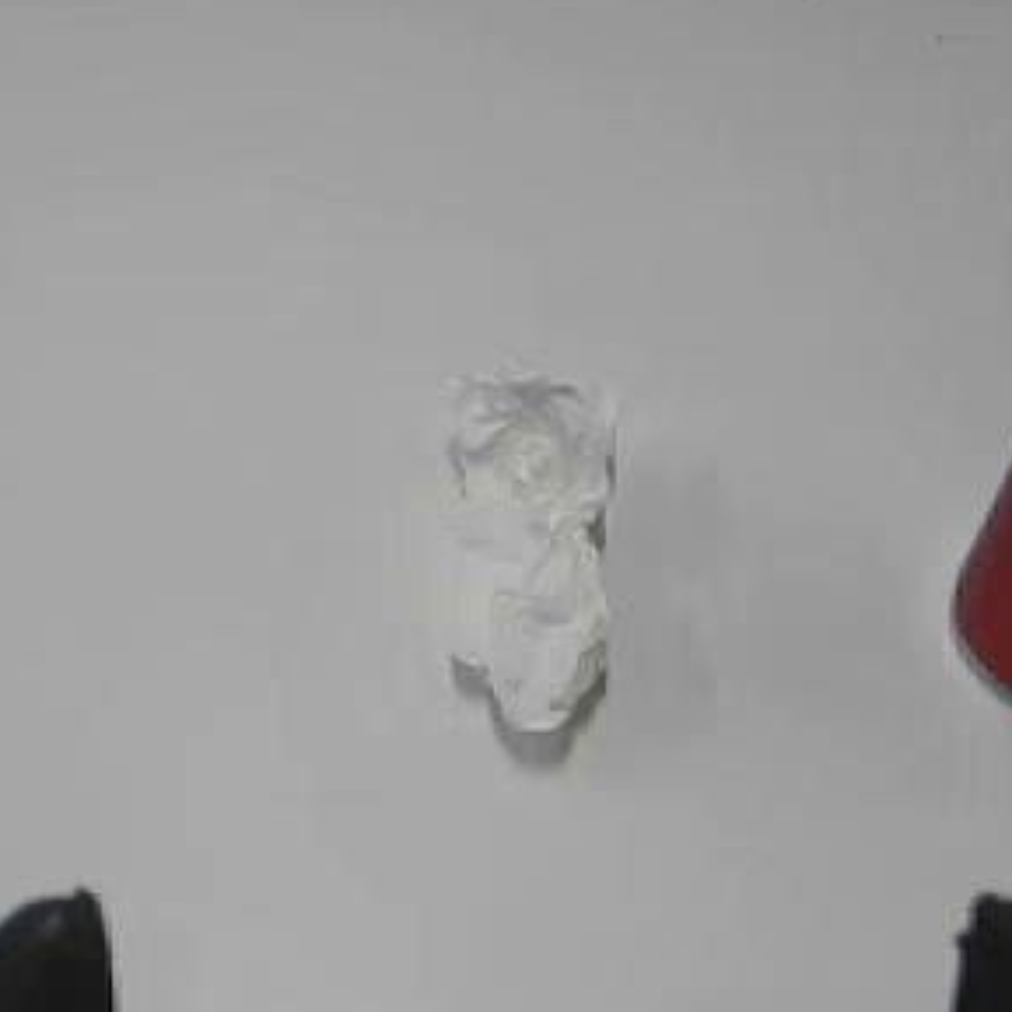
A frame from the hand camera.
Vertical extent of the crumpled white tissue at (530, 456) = 22 mm
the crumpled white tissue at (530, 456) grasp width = 33 mm
